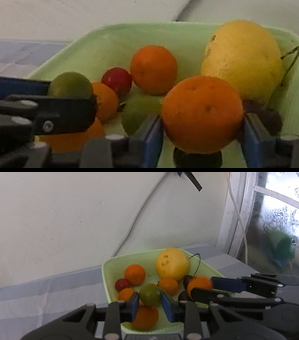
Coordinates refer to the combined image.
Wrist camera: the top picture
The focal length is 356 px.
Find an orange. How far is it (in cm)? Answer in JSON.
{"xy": [202, 113], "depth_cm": 13.0}
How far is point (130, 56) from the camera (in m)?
0.295
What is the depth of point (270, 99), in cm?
23.2
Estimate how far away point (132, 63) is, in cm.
26.9
